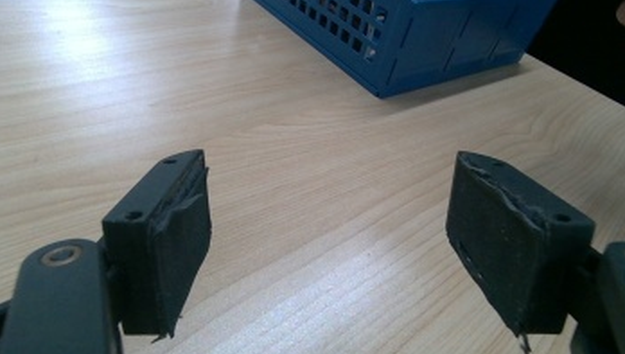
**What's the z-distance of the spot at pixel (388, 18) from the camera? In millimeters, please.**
319 mm

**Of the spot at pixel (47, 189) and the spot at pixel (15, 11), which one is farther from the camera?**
the spot at pixel (15, 11)

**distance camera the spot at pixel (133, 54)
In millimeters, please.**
328 mm

